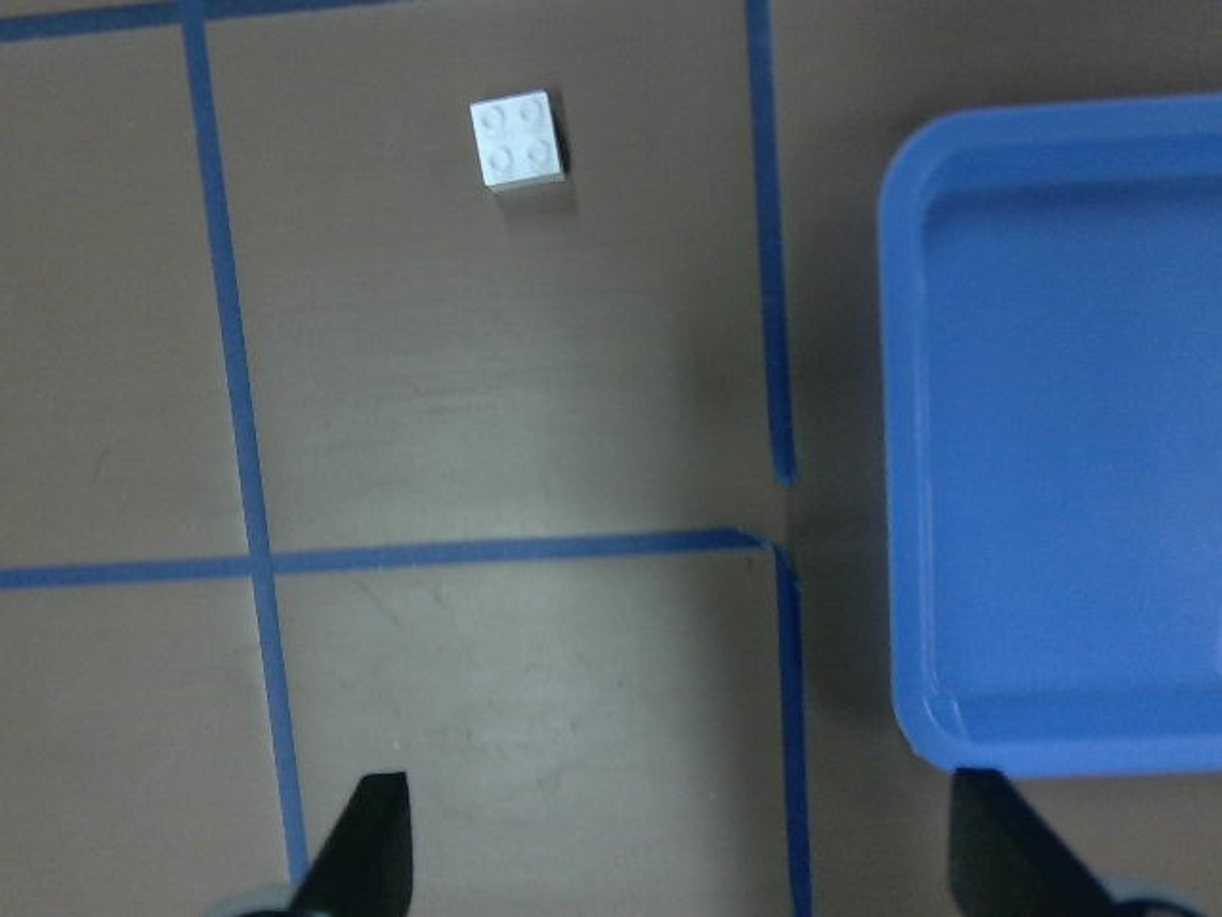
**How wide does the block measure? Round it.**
3 cm

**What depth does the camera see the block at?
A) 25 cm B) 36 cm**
B) 36 cm

